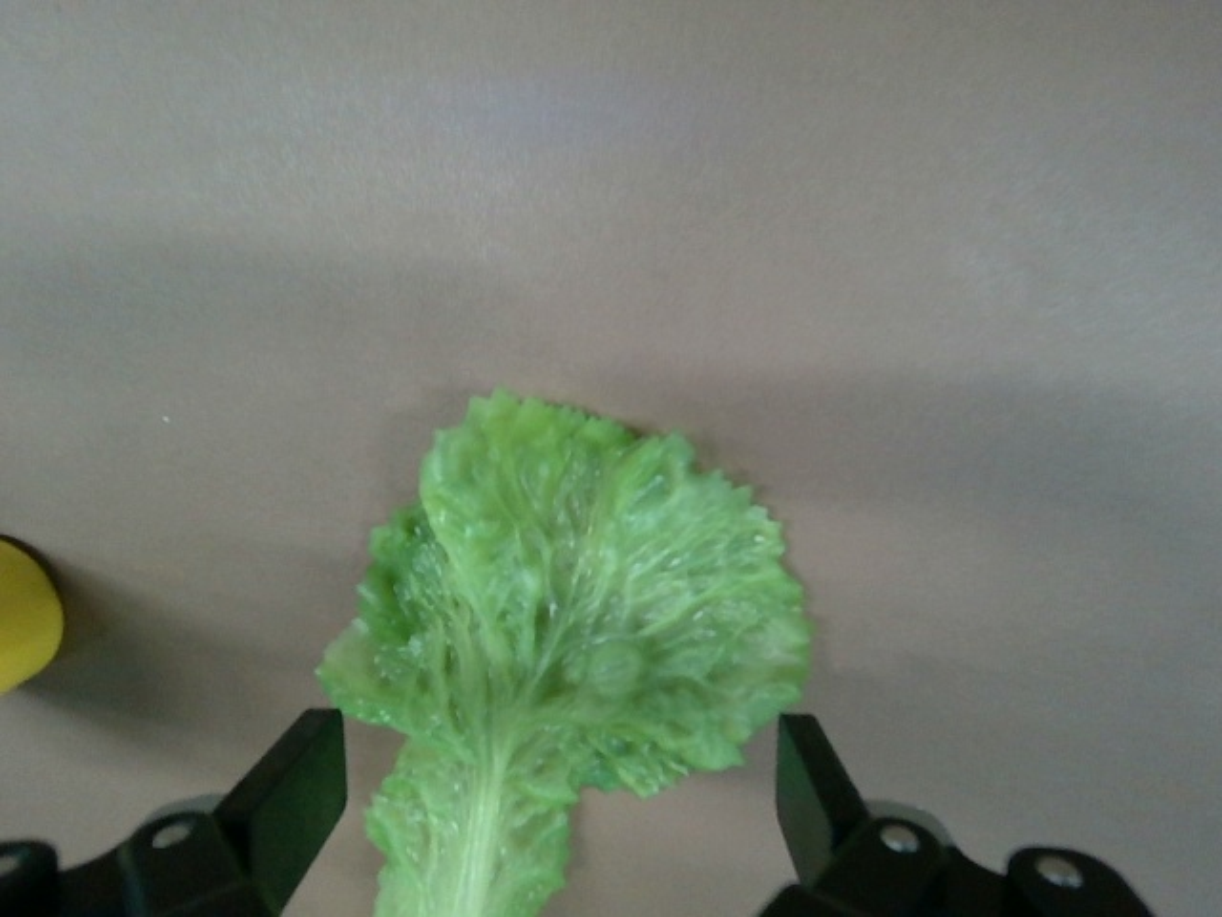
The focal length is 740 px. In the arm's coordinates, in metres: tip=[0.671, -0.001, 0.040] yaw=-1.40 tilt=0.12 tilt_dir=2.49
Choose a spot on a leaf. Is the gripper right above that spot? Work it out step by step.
Leaf: pixel (575, 610)
Spot straight below the gripper: (578, 684)
Gap right in the image ≈ -0.001 m
Gap up in the image ≈ 0.017 m
Image right, in the arm's axes = (cos(yaw), sin(yaw)) = (cos(-1.40), sin(-1.40)) = (0.170, -0.985)
Image up, in the arm's axes = (-sin(yaw), cos(yaw)) = (0.985, 0.170)
Move = gap right × image right + gap up × image up = -0.001 × (0.170, -0.985) + 0.017 × (0.985, 0.170) = (0.017, 0.004) m
Target = tip + move = (0.671, -0.001) + (0.017, 0.004) = (0.688, 0.003) m
Length of the move = √(0.017² + 0.004²) = 0.017 m
Lined up (within 0.02 m)? 0.017 < 0.02, so yes
